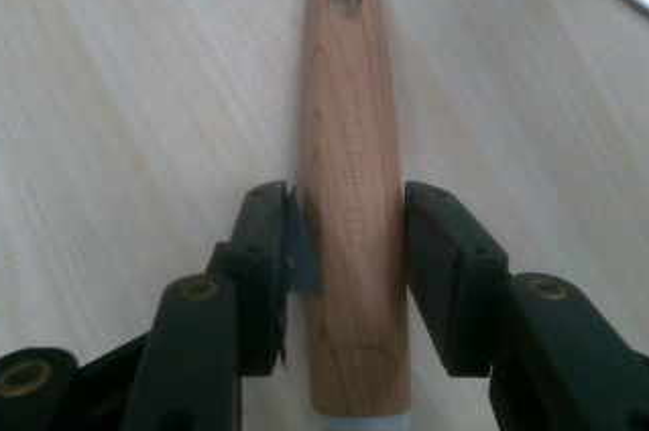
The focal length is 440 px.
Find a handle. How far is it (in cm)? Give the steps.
Position in the image: (350, 181)
Edges: (304, 181), (399, 177)
Size in the image = sqrt((399 - 304)**2 + (181 - 177)**2) = 95 px
True size ~ 1.9 cm
Depth = focal length * true size / size in the image = 440 * 1.9 / 95 = 8.8 cm
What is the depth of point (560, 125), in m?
0.125
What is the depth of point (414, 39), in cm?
12.5
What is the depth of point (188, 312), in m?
0.062
